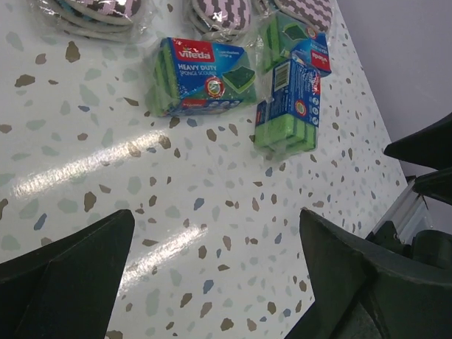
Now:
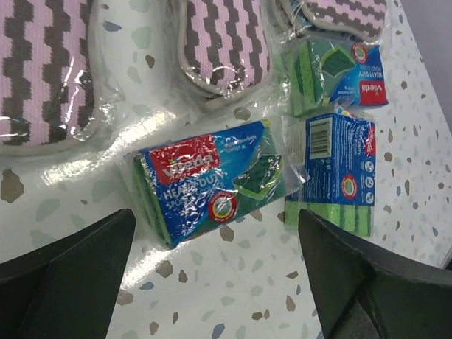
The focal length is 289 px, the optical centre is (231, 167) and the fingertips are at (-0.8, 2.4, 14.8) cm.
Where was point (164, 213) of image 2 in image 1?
[177, 75]
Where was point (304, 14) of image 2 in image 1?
[275, 1]
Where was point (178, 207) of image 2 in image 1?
[186, 76]
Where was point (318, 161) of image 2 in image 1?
[279, 90]
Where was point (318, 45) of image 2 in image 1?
[283, 18]
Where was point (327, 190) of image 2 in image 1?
[285, 106]
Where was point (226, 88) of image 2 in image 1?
[220, 26]
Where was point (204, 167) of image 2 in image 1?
[204, 60]
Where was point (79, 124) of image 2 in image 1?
[131, 10]
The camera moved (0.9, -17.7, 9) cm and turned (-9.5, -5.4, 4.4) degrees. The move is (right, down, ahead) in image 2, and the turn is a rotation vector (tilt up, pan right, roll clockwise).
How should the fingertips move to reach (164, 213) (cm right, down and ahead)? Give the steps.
Same point in image 1: (177, 75)
Lens distortion: small
With the camera's turn undone = (177, 75) rotated by (9.5, 5.4, -4.4) degrees = (193, 24)
Parallax in y = 24 - 213 = -189 px
Pixels from centre = 24 - 167 = -143 px
Depth = (focal length · move down - pixels from centre · move ahead) / parallax = (289 · (-17.7) - (-143) · 9) / (-189) = (-5115.3 - (-1287)) / (-189) = -3828.3 / (-189) = 20.3 cm
Right of the camera = (x - centre x) · depth / focal length = (164 - 231) · 20.3 / 289 = -4.7 cm
Down from the camera = (y - centre y) · depth / focal length = (213 - 167) · 20.3 / 289 = 3.2 cm
From the fingertips = (right, down, depth) - fingertips = (-4.7, 3.2, 20.3) - (-0.8, 2.4, 14.8) = (-3.9, 0.8, 5.5) cm
Between the fingers? no
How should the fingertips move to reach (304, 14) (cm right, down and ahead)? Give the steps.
Same point in image 1: (275, 1)
Lens distortion: small
With the camera's turn undone = (275, 1) rotated by (9.5, 5.4, -4.4) degrees = (294, -79)
Parallax in y = -79 - 14 = -93 px
Pixels from centre = -79 - 167 = -246 px
Depth = (focal length · move down - pixels from centre · move ahead) / parallax = (289 · (-17.7) - (-246) · 9) / (-93) = (-5115.3 - (-2214)) / (-93) = -2901.3 / (-93) = 31.2 cm
Right of the camera ≈ 8.1 cm
Down from the camera ≈ -16.7 cm
From the fingertips = (right, down, depth) - fingertips = (8.1, -16.7, 31.2) - (-0.8, 2.4, 14.8) = (8.9, -19.1, 16.4) cm
Between the fingers? no
